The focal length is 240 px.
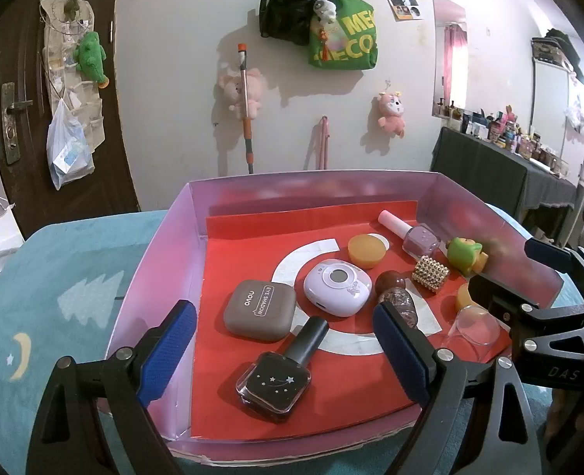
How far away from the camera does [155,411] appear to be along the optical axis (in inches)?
3.40

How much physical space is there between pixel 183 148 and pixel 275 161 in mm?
488

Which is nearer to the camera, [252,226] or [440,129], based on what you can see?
[252,226]

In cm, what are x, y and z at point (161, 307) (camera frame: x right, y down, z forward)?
(-8.4, 4.5, 13.4)

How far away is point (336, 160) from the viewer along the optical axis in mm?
1233

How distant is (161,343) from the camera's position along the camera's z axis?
0.074 meters

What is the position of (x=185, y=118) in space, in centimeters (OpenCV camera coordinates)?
(-51.8, -58.6, 99.5)

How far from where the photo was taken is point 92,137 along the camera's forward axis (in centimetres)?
67.7

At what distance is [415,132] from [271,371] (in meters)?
1.465

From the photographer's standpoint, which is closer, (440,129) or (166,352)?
(166,352)

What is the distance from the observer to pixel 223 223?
9.65 inches

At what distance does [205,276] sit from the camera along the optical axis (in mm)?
210

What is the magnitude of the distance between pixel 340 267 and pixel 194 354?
129mm

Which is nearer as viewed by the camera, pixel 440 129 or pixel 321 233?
pixel 321 233

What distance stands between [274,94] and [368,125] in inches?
20.38

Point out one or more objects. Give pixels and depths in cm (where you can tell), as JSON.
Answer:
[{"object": "dark star-printed nail polish bottle", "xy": [275, 379], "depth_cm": 11.3}, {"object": "lilac box", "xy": [157, 262], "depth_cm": 14.2}, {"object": "lilac compact", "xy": [338, 287], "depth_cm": 17.1}, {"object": "grey eye shadow case", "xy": [260, 311], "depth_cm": 15.9}, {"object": "brown ball-topped bottle", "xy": [396, 297]}]

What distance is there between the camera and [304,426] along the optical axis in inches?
4.15

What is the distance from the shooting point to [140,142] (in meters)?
1.010
